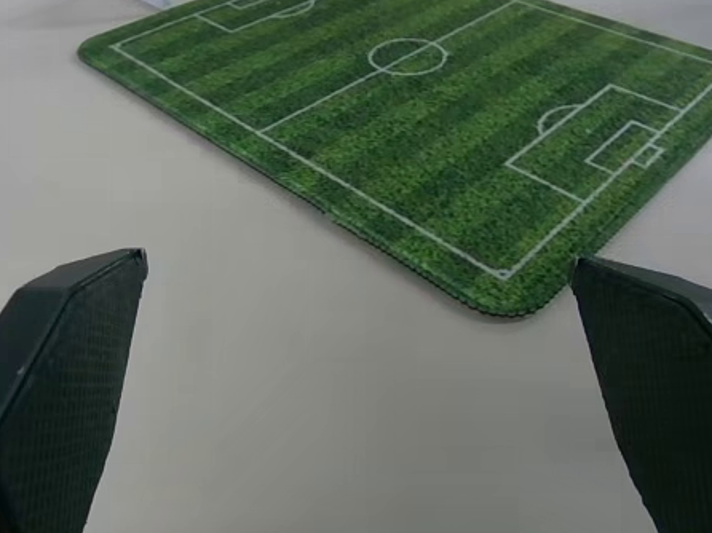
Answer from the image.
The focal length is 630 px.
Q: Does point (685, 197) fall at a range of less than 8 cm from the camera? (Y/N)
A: N
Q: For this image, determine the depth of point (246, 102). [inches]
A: Its depth is about 9.5 in.
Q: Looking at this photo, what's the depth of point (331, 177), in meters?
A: The camera is 0.207 m from point (331, 177).
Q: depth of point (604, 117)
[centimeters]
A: Roughly 23.7 cm.
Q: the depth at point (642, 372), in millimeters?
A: Around 84 mm.
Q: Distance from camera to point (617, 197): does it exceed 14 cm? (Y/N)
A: Y
